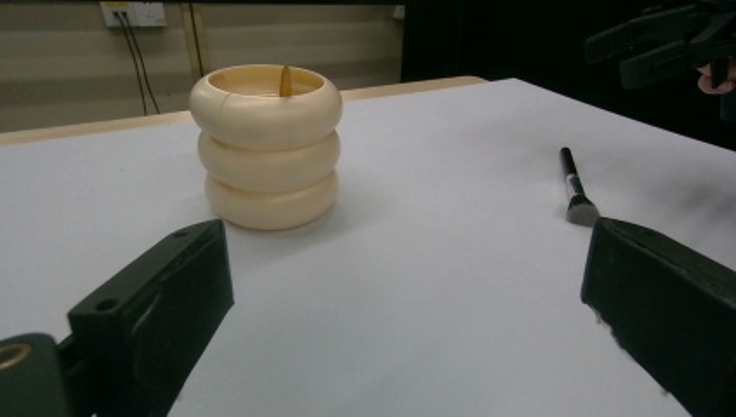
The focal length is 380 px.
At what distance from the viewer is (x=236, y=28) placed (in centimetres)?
142.2

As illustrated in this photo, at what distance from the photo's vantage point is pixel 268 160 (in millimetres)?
243

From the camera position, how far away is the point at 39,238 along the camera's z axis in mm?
252

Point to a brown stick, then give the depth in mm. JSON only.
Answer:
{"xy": [285, 80], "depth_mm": 223}

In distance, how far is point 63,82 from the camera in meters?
1.166

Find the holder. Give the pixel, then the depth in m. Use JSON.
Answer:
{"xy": [269, 148], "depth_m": 0.238}

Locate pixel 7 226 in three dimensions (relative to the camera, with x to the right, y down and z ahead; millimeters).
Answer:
(-251, 13, 260)

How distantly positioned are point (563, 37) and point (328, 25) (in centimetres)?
96.1

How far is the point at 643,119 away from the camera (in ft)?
3.201

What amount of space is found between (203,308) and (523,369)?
0.593ft

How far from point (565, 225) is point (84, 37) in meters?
1.434

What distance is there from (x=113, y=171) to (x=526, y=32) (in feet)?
4.239

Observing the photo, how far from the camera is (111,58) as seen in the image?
1211 mm

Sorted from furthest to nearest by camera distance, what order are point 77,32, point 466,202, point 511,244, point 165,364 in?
point 77,32 → point 466,202 → point 511,244 → point 165,364

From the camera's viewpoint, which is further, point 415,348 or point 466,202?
point 466,202

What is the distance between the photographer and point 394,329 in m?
0.214

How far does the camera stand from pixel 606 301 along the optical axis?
78mm

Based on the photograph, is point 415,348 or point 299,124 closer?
point 415,348

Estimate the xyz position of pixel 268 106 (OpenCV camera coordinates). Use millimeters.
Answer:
(-60, -61, 226)
